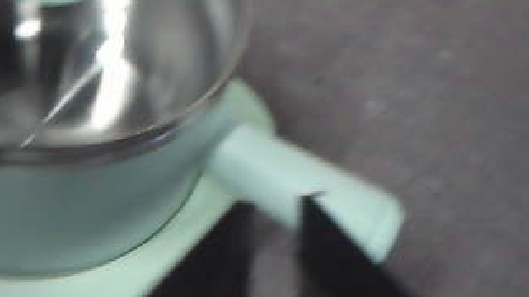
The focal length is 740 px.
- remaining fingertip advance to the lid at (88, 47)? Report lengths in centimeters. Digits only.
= 18.5
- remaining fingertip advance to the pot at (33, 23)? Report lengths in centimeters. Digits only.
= 18.0
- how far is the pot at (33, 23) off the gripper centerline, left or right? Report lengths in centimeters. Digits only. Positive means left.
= +9.7
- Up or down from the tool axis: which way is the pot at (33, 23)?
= down
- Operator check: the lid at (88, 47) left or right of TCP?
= left
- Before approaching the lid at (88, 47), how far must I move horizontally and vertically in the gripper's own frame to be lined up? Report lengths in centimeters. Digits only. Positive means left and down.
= [+7.7, +4.1]
